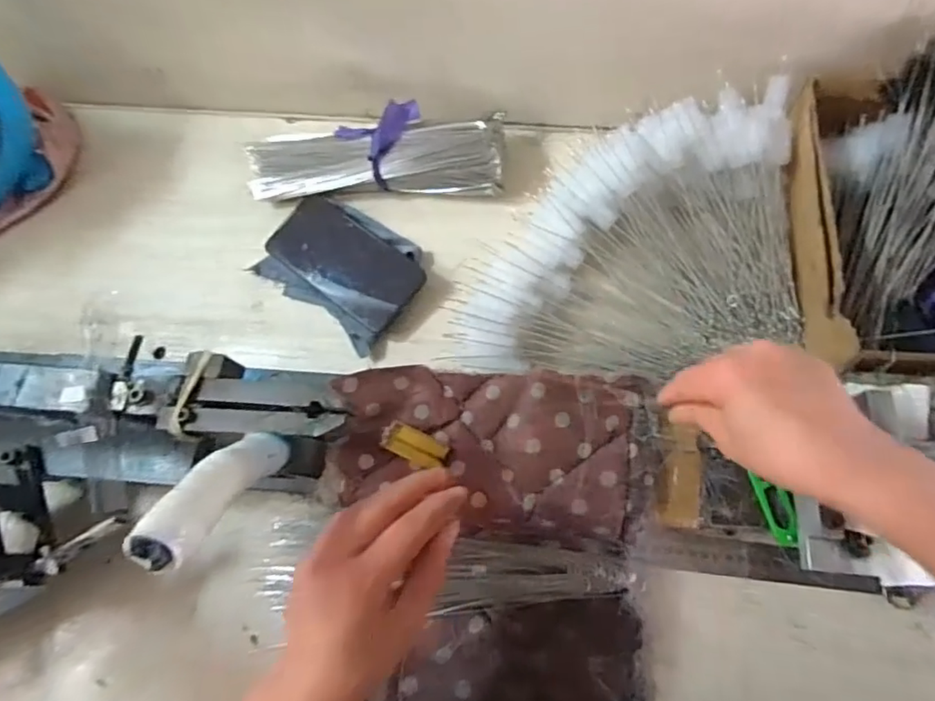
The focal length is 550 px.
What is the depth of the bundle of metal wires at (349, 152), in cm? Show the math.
Edges: (251, 175), (502, 154)
Actual size ≈ 26.2 cm
Apparent size = sqrt((502 - 251)^2 + (175 - 154)^2) = 252 px
Depth = focal length * actual size / apparent size = 550 * 26.2 / 252 = 57.2 cm
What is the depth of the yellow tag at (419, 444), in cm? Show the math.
Edges: (382, 434), (446, 464)
Actual size ≈ 5.5 cm
Apparent size = sqrt((446 - 382)^2 + (464 - 434)^2) = 71 px
Depth = focal length * actual size / apparent size = 550 * 5.5 / 71 = 42.6 cm
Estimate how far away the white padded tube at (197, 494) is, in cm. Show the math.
Edges: (135, 563), (274, 434)
Actual size ≈ 9.5 cm
Apparent size = sqrt((274 - 135)^2 + (563 - 434)^2) = 190 px
Depth = focal length * actual size / apparent size = 550 * 9.5 / 190 = 27.5 cm
